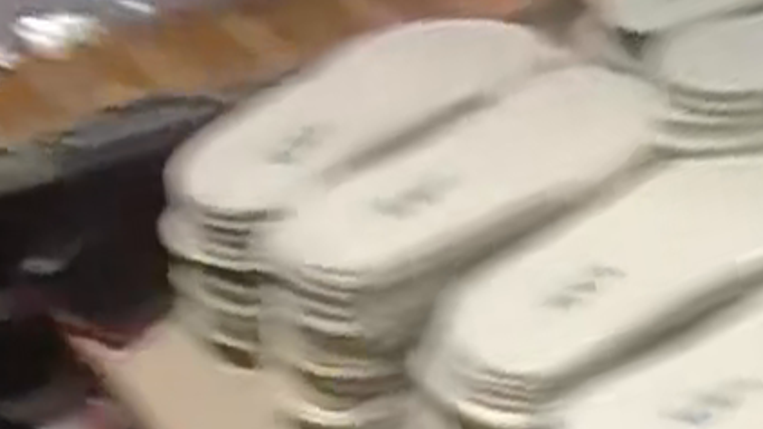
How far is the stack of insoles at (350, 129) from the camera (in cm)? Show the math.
Edges: (195, 332), (515, 22)
True size ≈ 23.9 cm
Apparent size = sqrt((515 - 195)^2 + (332 - 22)^2) = 446 px
Focal length ≈ 1380 px
Distance = focal length * true size / apparent size = 1380 * 23.9 / 446 = 74.0 cm
